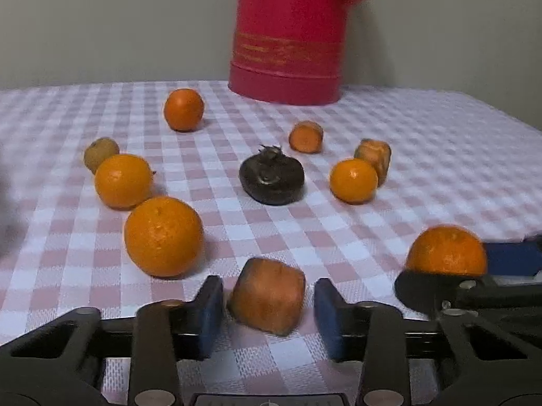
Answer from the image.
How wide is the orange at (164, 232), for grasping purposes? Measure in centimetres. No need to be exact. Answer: Something like 4 cm.
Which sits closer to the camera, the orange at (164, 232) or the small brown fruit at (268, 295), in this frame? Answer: Pretty sure it's the small brown fruit.
